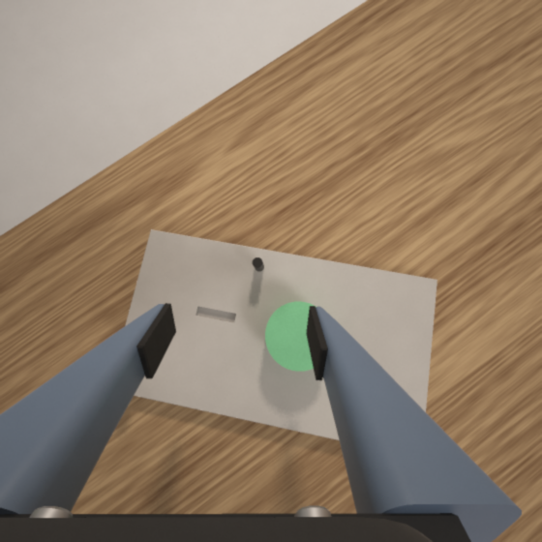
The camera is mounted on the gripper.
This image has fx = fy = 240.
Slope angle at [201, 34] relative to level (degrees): 0°
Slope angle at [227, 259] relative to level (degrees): 0°
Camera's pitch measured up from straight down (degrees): 9°
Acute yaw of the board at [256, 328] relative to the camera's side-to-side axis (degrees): 11°
